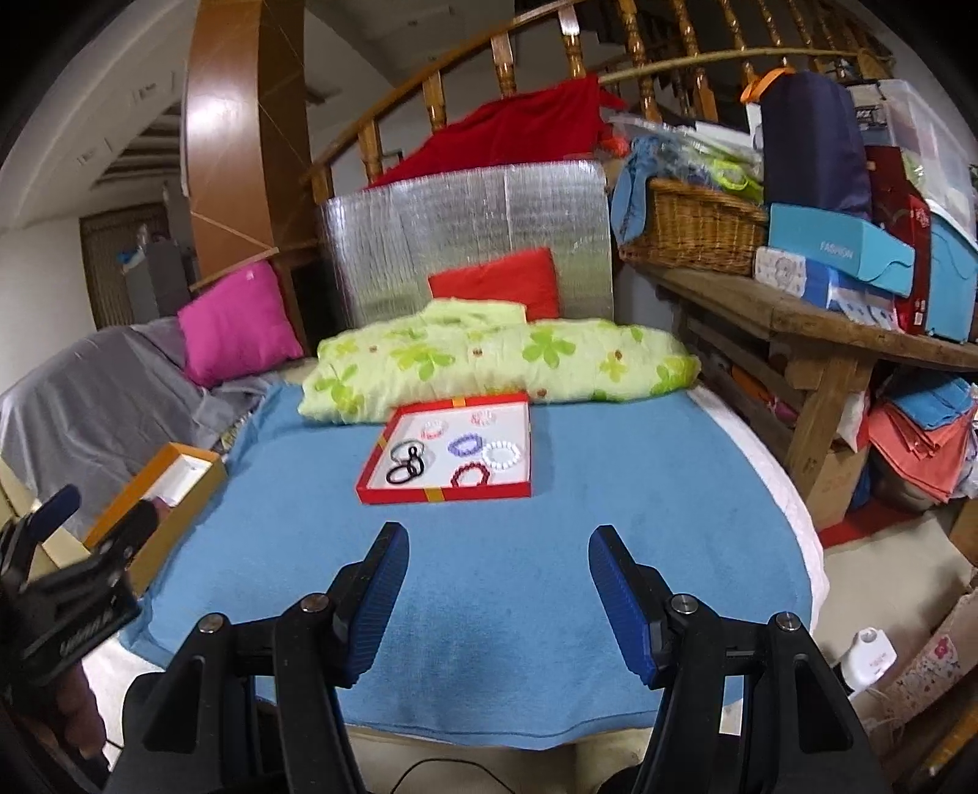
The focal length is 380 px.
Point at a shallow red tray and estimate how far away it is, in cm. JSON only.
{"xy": [450, 489], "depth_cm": 52.3}
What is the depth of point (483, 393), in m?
0.730
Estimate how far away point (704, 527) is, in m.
0.428
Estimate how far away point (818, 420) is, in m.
0.530
